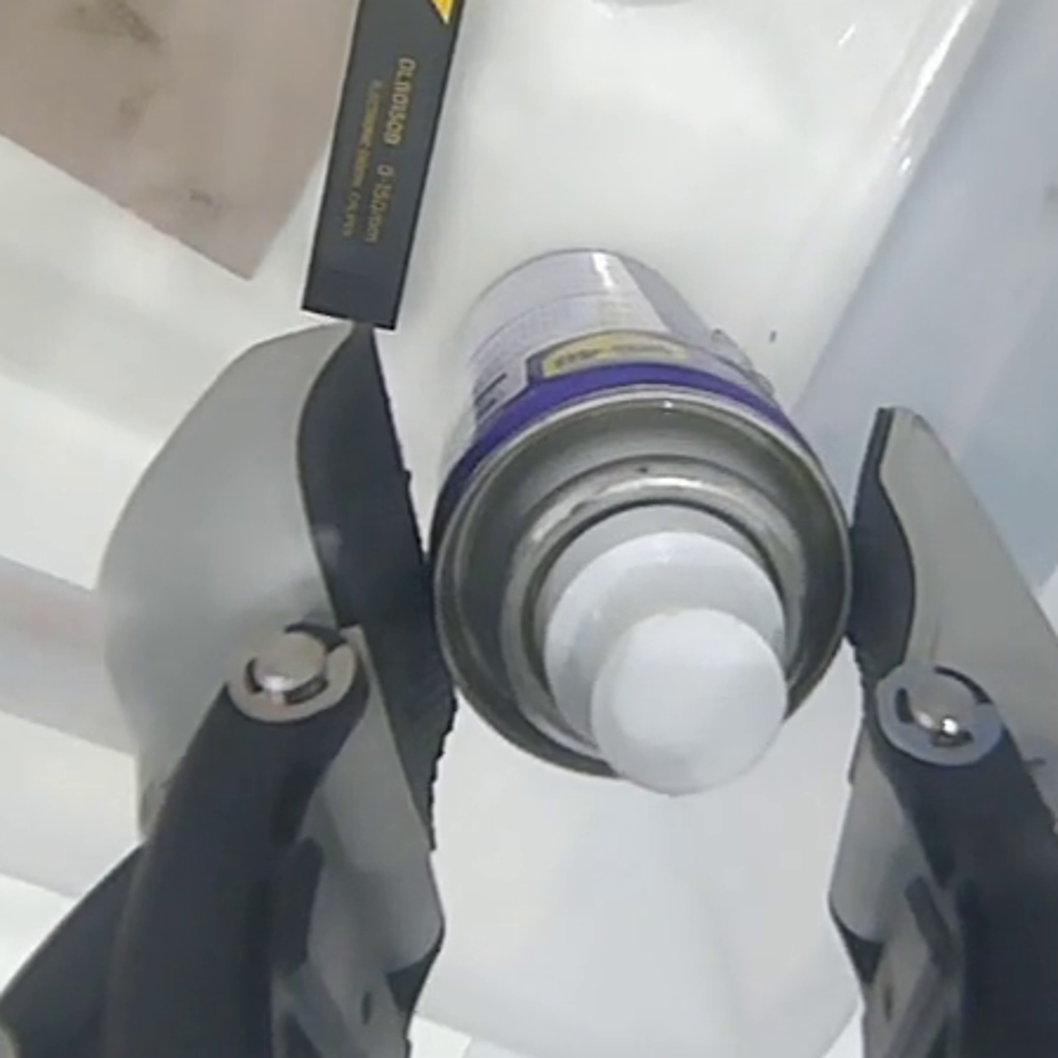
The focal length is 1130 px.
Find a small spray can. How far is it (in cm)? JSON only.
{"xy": [637, 531], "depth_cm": 10.8}
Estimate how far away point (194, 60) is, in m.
0.183
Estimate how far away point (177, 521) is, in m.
0.107
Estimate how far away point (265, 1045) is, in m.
0.069
